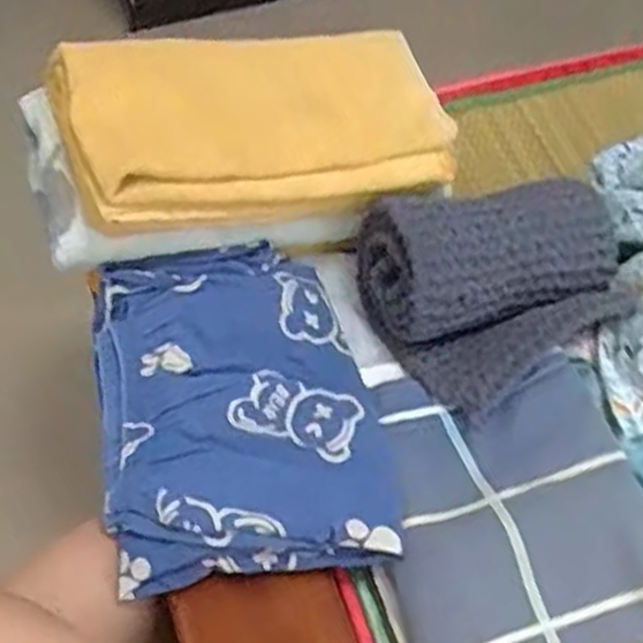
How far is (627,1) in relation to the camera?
7.015 ft

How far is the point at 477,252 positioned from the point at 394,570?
0.25 meters

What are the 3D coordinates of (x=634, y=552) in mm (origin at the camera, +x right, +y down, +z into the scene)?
(213, 160, 579)

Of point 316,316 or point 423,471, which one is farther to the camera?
point 316,316

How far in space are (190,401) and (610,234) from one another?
360mm

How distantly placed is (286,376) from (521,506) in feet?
0.65

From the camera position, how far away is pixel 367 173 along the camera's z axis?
27.41 inches

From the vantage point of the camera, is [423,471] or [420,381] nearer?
[423,471]

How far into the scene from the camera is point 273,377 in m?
0.64

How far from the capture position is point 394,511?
1.913 feet

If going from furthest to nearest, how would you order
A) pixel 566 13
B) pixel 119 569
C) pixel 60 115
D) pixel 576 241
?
pixel 566 13 → pixel 576 241 → pixel 60 115 → pixel 119 569

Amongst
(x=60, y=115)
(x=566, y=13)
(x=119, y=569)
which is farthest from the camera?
(x=566, y=13)

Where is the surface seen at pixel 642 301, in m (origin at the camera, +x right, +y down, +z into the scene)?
(0.242, -0.012, 0.668)

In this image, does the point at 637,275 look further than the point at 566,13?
No

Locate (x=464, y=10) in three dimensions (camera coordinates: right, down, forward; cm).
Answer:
(32.0, -70.0, 206.2)

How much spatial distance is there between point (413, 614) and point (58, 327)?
60.8 cm

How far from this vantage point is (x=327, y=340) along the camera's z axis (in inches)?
27.48

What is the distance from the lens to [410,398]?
0.67 m

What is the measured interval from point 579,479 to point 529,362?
0.10 metres

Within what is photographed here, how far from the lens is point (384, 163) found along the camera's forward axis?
0.70 metres

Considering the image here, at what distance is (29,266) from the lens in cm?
95.6

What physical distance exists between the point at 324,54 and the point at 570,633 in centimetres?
47.7

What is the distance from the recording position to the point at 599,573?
572mm
